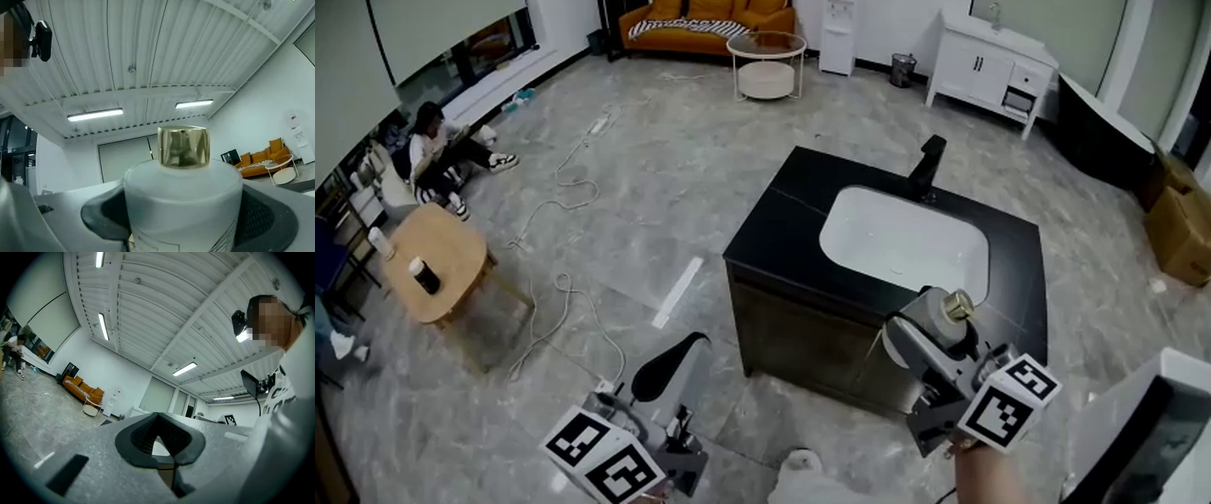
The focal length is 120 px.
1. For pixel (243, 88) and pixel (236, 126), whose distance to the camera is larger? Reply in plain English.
Pixel (236, 126) lies farther out.
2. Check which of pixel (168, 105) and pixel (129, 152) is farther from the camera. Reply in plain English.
I think pixel (129, 152).
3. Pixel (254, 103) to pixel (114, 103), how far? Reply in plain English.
About 12.9 ft apart.
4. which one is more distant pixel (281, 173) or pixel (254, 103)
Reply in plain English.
Farther: pixel (254, 103)
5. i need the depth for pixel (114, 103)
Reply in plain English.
Depth: 9.3 ft.
